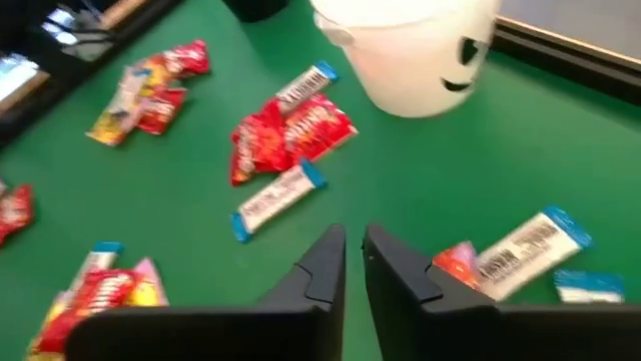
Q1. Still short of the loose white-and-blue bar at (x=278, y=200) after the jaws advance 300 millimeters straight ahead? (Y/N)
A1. N.

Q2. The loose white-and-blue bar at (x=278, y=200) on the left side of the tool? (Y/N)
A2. Y.

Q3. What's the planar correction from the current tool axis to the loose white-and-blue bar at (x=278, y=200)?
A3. Left: 54 millimeters and down: 65 millimeters.

